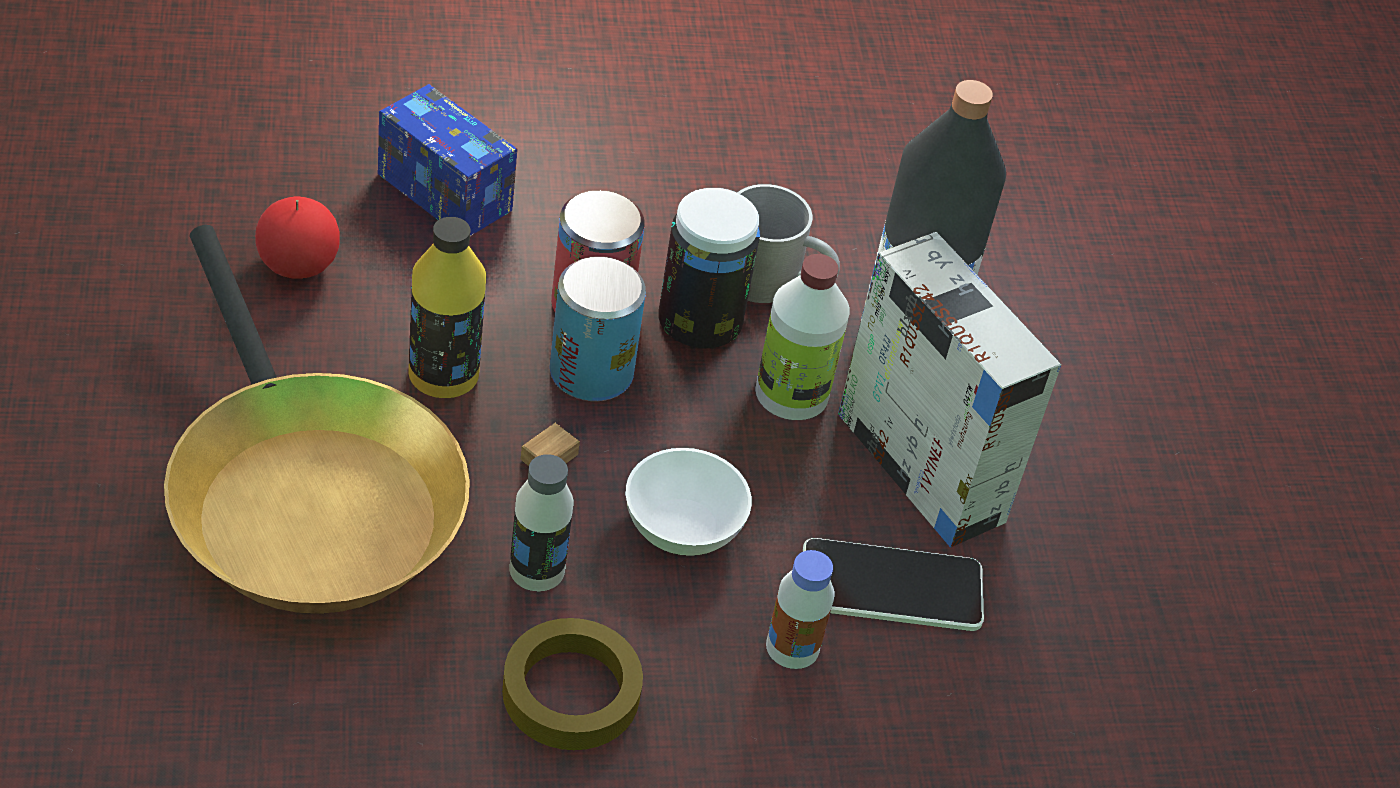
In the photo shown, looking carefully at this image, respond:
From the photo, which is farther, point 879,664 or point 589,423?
point 589,423

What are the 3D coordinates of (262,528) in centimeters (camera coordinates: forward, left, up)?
(178.4, 35.1, -10.8)

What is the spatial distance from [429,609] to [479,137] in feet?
1.597

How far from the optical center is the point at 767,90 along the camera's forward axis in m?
2.246

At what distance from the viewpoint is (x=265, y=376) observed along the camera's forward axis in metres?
1.839

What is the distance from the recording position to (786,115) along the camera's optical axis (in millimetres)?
2223

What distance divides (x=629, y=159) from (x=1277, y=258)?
0.639 meters

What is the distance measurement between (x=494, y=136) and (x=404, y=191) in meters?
0.109

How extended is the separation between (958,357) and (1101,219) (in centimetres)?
47.8

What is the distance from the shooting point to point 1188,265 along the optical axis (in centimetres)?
214.4

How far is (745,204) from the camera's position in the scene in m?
1.925

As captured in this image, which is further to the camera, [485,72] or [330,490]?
[485,72]

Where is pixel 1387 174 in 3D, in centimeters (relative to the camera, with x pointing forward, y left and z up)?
(227.7, -70.5, 22.5)

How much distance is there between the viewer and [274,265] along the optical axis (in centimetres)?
195.1

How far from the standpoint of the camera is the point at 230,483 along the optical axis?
1.811 meters

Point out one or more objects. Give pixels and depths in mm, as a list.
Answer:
- box [446, 159]: 2000 mm
- pan [310, 477]: 1826 mm

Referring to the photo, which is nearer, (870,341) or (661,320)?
(870,341)

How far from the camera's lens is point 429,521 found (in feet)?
5.937
